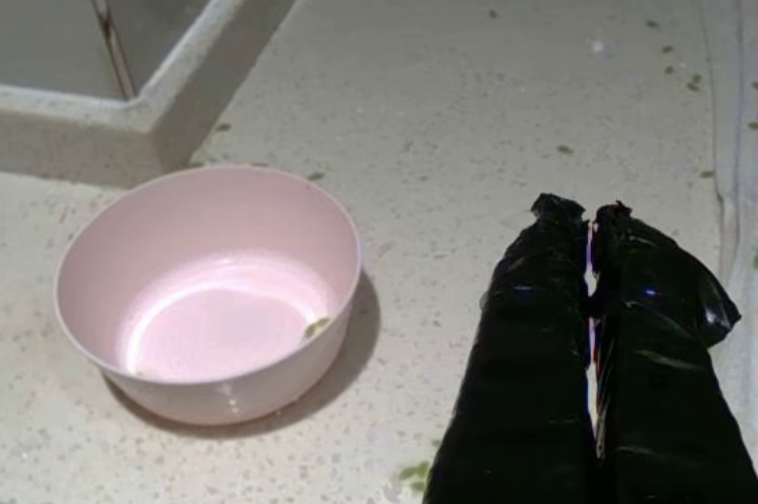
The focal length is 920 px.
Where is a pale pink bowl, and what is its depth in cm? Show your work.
Position in the image: (208, 276)
Opposite edges: (117, 387), (316, 188)
Size in the image = √((316 − 117)² + (387 − 188)²) = 281 px
Physical size ≈ 11.7 cm
Distance from the camera = focal length × physical size / size in the image = 920 × 11.7 / 281 = 38.3 cm
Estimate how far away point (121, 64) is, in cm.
42.5
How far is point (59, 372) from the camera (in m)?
0.39
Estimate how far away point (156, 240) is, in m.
0.40
